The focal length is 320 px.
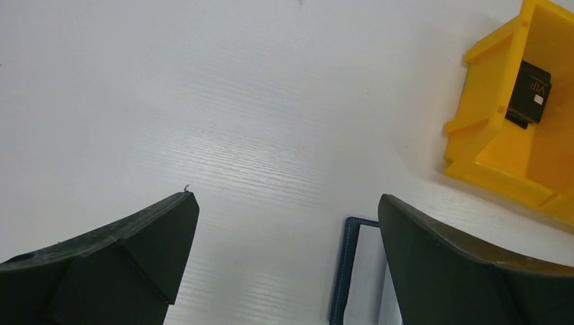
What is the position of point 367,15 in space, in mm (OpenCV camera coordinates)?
(89, -162, 345)

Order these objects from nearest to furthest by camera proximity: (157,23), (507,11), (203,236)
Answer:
(203,236)
(157,23)
(507,11)

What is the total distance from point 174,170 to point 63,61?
142 mm

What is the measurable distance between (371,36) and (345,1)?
0.156 feet

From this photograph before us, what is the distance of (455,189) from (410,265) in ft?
0.873

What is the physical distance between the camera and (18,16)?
0.294 m

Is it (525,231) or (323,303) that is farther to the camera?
(525,231)

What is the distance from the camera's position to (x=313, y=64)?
328 millimetres

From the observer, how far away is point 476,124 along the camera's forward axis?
0.295 meters

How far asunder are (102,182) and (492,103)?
0.357 m

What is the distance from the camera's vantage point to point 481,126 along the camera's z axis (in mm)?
290

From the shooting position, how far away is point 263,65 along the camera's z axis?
1.050ft

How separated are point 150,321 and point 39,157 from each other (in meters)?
0.249

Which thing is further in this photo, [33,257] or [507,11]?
[507,11]

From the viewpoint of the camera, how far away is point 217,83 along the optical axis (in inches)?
12.23

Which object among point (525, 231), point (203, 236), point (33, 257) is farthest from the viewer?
point (525, 231)

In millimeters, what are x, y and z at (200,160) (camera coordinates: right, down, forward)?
(-81, -2, 298)

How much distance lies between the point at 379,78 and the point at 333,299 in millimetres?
228

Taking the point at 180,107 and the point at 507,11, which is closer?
the point at 180,107

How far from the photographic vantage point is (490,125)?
268 millimetres

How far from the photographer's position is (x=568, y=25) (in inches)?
11.51

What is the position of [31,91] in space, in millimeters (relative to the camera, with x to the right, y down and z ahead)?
(-226, -63, 286)

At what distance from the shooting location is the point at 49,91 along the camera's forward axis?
28.8 cm
